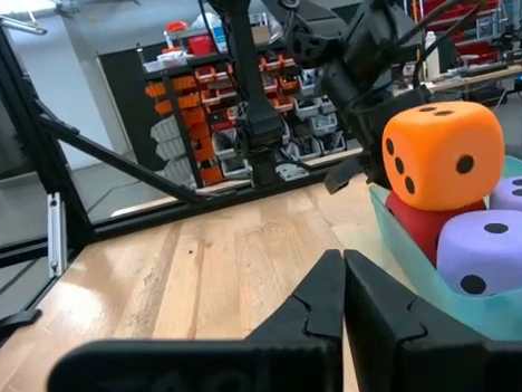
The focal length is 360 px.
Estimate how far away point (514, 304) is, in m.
0.229
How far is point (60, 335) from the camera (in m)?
0.410
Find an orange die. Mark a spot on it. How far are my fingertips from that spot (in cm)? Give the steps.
Where the fingertips would meet: pixel (340, 264), depth ≈ 10.9 cm
Orange die: pixel (443, 139), depth ≈ 27.7 cm
Forward = object depth - fingertip depth = 27.7 - 10.9 = 16.8 cm
Right of the fingertips ≈ 9.5 cm
Down from the fingertips ≈ -6.7 cm
Distance = sqrt(forward^2 + right^2 + down^2) = sqrt(16.8^2 + 9.5^2 + (-6.7)^2) = 20.4 cm
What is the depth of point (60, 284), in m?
0.538
